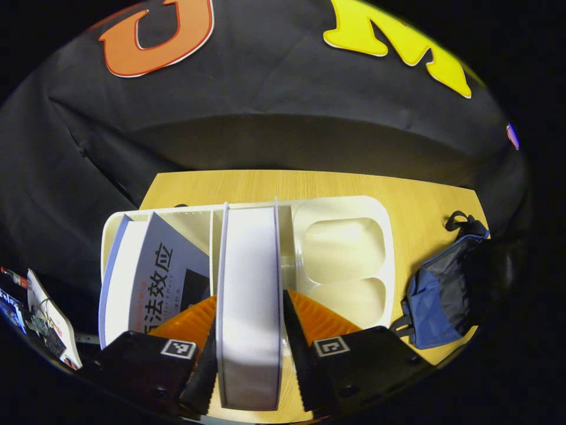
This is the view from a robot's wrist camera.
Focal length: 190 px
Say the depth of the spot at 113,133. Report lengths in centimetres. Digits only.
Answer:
30.4
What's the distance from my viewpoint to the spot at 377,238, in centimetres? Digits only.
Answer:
18.3
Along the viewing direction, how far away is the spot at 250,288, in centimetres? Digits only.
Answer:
10.1
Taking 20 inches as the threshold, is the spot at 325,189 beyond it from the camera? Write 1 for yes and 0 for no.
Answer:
0
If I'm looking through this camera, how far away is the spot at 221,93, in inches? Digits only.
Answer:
10.5
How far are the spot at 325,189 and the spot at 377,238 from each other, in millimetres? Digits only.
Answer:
255
